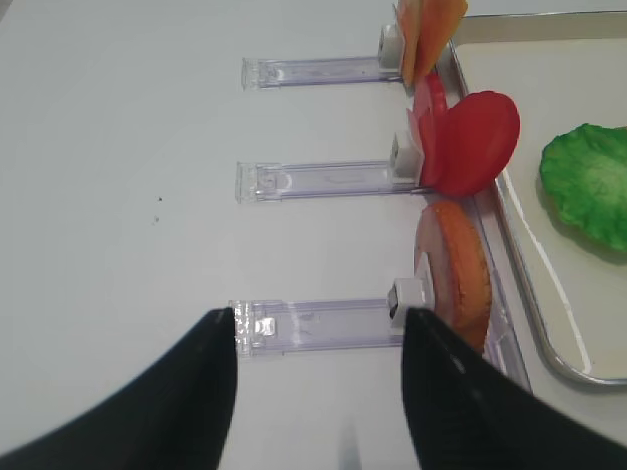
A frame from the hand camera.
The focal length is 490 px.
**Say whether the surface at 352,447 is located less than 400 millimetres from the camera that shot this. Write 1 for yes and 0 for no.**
1

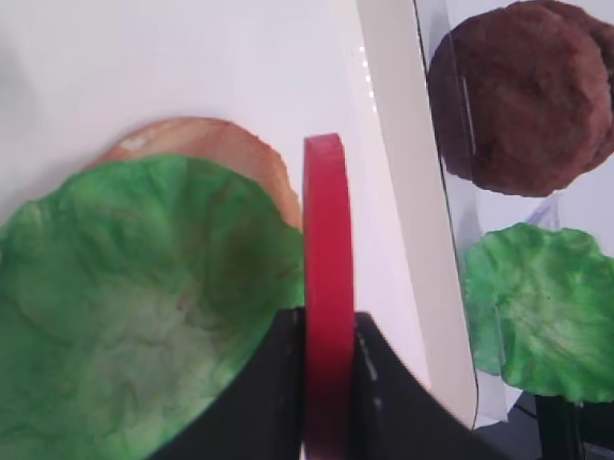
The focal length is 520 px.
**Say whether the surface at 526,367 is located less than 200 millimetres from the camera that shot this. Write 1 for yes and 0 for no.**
0

